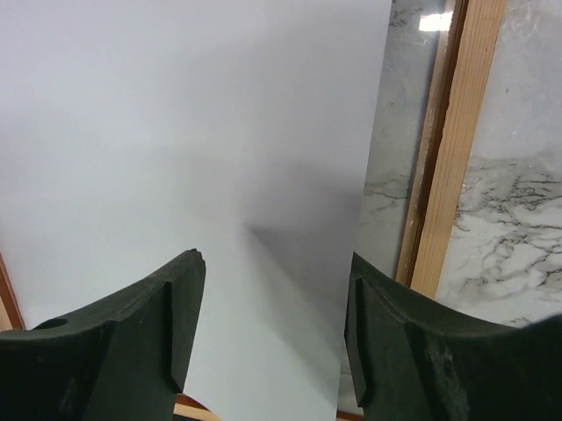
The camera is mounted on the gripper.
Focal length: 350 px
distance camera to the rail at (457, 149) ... 16.4 centimetres
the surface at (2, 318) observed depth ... 29.1 centimetres
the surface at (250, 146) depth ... 19.4 centimetres
